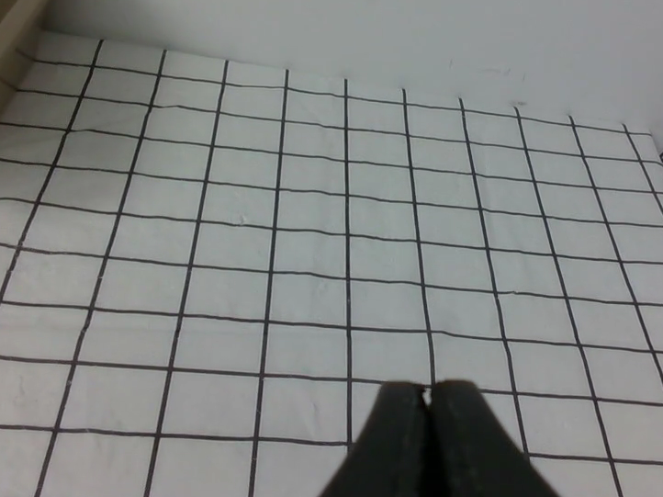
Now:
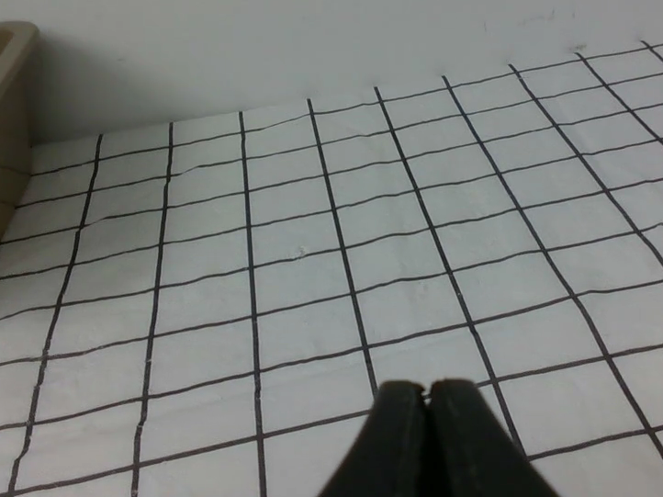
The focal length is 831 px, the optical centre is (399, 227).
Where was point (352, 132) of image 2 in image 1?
[313, 119]
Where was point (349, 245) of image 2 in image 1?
[280, 228]
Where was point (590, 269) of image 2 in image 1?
[449, 313]
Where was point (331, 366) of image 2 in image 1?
[236, 328]
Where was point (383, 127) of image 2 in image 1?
[339, 123]
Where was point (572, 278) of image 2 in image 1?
[433, 316]
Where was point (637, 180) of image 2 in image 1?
[513, 248]
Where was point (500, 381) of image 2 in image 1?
[353, 381]
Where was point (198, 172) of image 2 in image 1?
[177, 111]
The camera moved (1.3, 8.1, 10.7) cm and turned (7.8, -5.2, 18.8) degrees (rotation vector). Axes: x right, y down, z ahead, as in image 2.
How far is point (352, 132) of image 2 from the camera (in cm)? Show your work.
Match in image 1: (313, 119)
Lens distortion: small
Without the rotation = (313, 119) rotated by (-7.8, 5.2, -18.8) degrees = (376, 252)
Parallax in y = 252 - 132 = 120 px
Pixels from centre = 252 - 227 = 25 px
Depth = (focal length · move down - pixels from centre · move ahead) / parallax = (831 · 8.1 - 25 · 10.7) / 120 = (6731.1 - 267.5) / 120 = 6463.6 / 120 = 53.9 cm
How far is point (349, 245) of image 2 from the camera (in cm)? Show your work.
Match in image 1: (280, 228)
Lens distortion: small
Without the rotation = (280, 228) rotated by (-7.8, 5.2, -18.8) degrees = (379, 366)
Parallax in y = 366 - 245 = 121 px
Pixels from centre = 366 - 227 = 139 px
Depth = (focal length · move down - pixels from centre · move ahead) / parallax = (831 · 8.1 - 139 · 10.7) / 121 = (6731.1 - 1487.3) / 121 = 5243.8 / 121 = 43.3 cm
